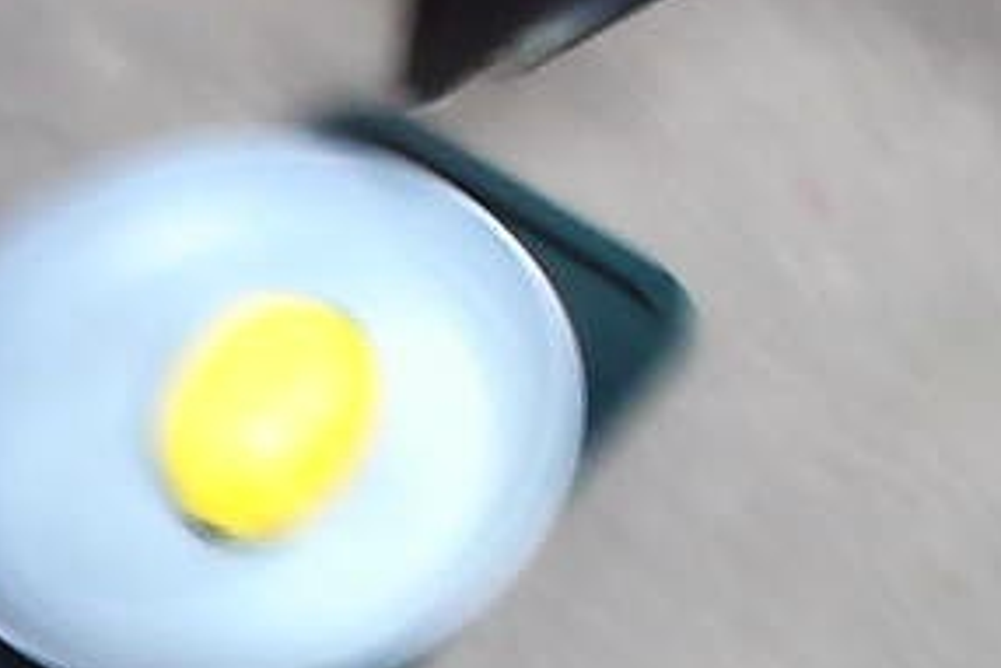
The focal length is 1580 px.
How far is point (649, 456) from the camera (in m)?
0.497
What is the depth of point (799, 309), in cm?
52.5
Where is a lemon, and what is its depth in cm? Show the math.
Location: (274, 393)
Edge pixels: (237, 540), (297, 299)
Size in the image = √((297 - 237)² + (540 - 299)²) = 248 px
True size ≈ 7.1 cm
Distance = focal length · true size / size in the image = 1580 · 7.1 / 248 = 45.2 cm
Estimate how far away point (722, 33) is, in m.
0.594
